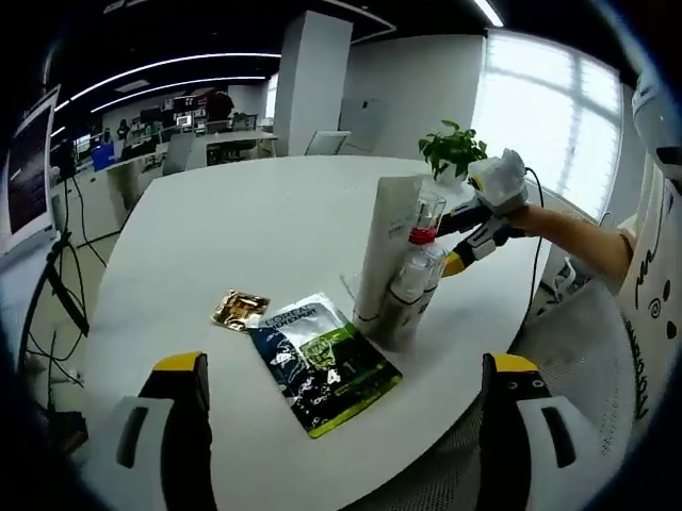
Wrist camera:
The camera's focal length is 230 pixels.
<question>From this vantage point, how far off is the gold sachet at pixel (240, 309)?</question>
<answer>Its depth is about 26.4 cm.</answer>
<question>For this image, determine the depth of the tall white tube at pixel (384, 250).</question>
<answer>About 18.9 cm from the camera.</answer>
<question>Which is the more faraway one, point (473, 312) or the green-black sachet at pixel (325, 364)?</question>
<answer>I think point (473, 312).</answer>
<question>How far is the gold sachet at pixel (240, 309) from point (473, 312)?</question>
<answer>About 34.4 cm apart.</answer>
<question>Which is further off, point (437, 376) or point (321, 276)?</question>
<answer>Farther: point (321, 276)</answer>
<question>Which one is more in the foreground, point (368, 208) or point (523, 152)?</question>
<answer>Looks like point (368, 208).</answer>
